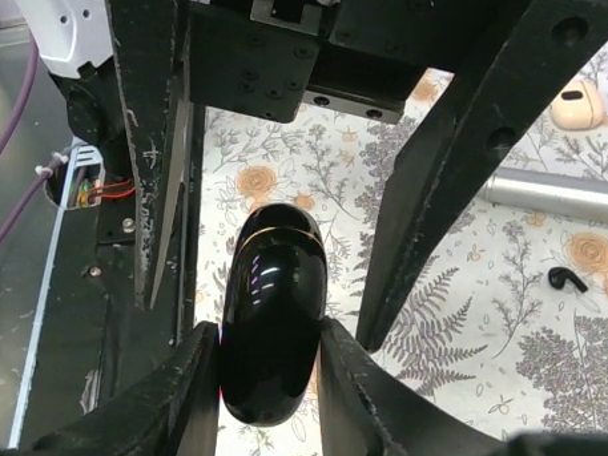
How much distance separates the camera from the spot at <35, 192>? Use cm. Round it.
That's 58 cm.
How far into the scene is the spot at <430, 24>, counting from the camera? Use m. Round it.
It's 0.16 m away.
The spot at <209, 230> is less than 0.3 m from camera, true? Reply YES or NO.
NO
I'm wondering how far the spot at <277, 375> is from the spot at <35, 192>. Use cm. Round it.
My estimate is 53 cm.
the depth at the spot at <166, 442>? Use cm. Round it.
Estimated at 7 cm.
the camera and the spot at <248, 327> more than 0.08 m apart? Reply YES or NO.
YES
